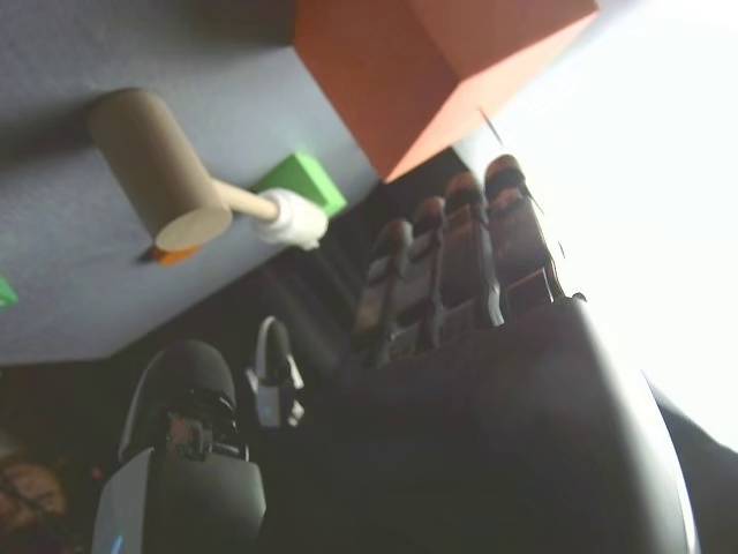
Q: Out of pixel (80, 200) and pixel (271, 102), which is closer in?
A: Pixel (80, 200)
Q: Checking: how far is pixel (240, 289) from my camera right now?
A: 0.827 m
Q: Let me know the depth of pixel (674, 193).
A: 0.590 m
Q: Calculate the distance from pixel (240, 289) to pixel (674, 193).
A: 0.822 m
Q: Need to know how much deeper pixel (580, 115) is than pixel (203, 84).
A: 0.371 m
